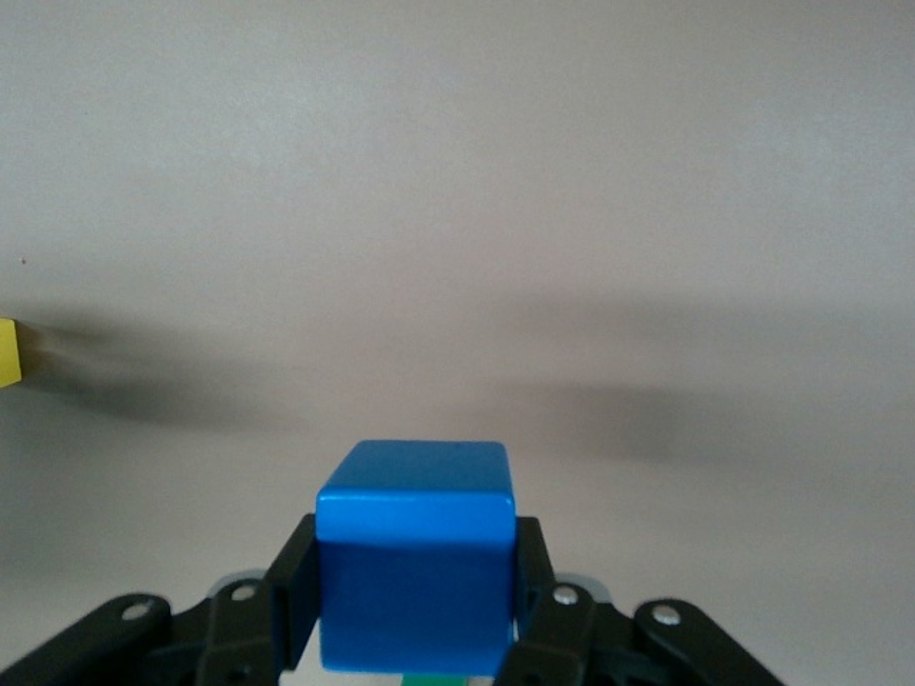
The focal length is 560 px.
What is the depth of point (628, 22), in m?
0.35
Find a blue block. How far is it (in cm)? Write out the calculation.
Position in the image: (415, 518)
Endpoints: (320, 556), (513, 559)
Size in pixels = √((513 - 320)² + (559 - 556)²) = 193 px
Physical size ≈ 4.8 cm
Depth = focal length × physical size / size in pixels = 560 × 4.8 / 193 = 13.9 cm
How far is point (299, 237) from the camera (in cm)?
39.3
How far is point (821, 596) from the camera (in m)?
0.44
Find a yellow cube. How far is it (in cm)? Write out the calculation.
Position in the image: (10, 372)
Endpoints: (10, 320), (10, 383)
Size in pixels = 383 - 320 = 63 px
Physical size ≈ 4.9 cm
Depth = focal length × physical size / size in pixels = 560 × 4.9 / 63 = 43.6 cm
